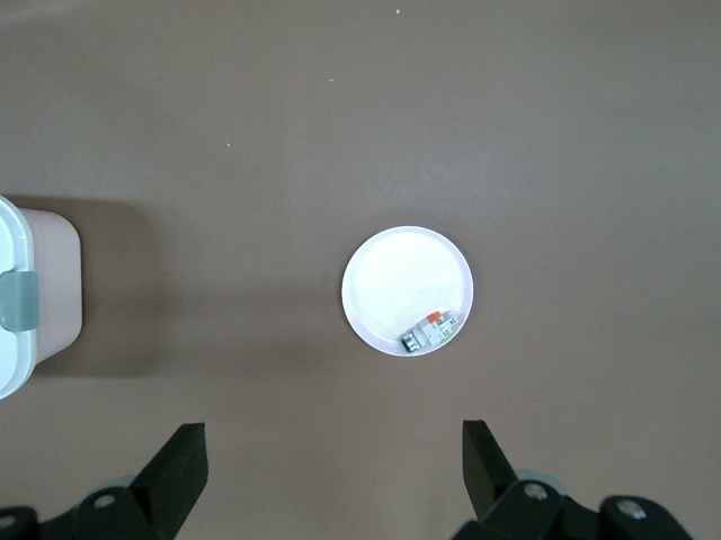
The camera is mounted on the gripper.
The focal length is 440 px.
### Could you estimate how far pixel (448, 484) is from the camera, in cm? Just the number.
66.0

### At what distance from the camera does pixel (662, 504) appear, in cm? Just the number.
66.7

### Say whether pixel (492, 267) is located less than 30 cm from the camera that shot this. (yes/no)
no

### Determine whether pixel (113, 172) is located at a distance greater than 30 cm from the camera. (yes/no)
yes

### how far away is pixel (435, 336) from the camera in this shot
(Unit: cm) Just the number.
60.3

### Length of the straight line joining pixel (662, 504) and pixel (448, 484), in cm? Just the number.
33.4

